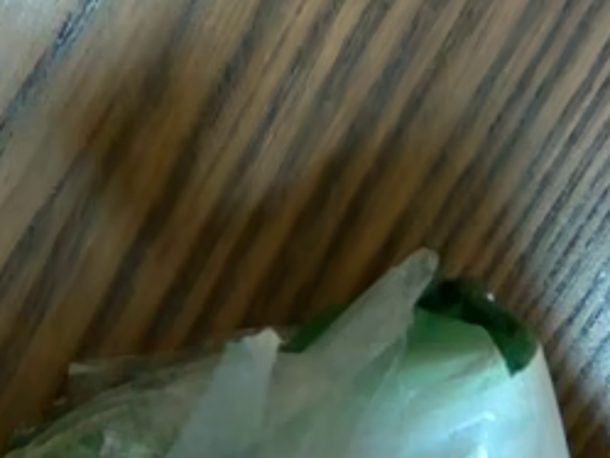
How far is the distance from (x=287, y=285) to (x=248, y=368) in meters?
0.016

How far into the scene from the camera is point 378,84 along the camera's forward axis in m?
0.085

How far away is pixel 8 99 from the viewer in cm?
8.1

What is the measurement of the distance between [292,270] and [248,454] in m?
0.023

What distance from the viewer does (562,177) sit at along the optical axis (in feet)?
0.294

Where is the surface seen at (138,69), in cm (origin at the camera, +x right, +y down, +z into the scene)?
(-1.7, -1.6, 8.2)

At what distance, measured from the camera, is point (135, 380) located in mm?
86

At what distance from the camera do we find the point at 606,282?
0.304 feet

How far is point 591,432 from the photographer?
97mm

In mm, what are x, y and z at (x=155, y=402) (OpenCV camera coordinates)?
(-15, 17, 78)

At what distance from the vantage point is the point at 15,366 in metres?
0.087

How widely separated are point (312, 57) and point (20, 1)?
0.030m

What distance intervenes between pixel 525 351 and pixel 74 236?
0.048 metres

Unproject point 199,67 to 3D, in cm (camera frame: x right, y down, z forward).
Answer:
(-1.1, -1.7, 8.3)

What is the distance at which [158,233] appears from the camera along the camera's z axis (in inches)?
3.38

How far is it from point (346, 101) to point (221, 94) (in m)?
0.013

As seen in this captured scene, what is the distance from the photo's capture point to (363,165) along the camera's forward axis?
0.285ft

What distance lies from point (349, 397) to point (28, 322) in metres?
0.038
